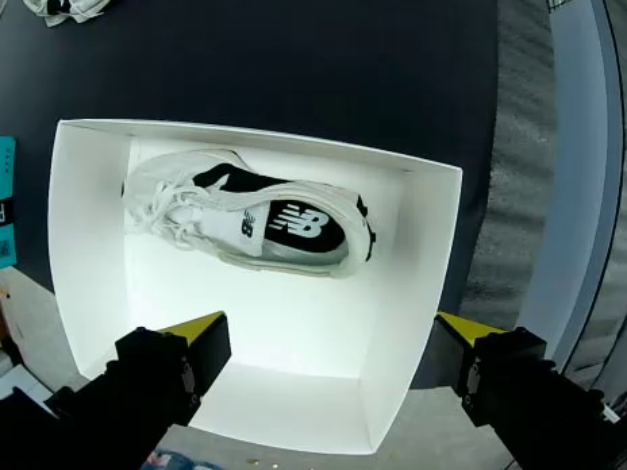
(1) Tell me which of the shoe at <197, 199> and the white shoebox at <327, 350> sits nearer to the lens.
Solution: The shoe
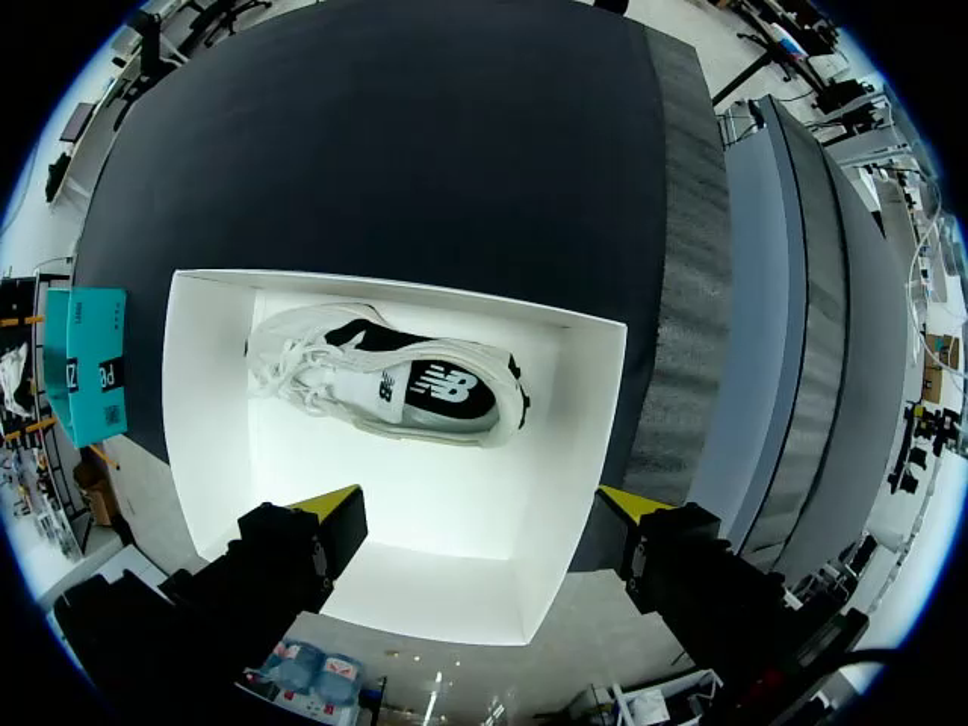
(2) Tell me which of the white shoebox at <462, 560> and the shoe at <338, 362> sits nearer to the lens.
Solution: The shoe
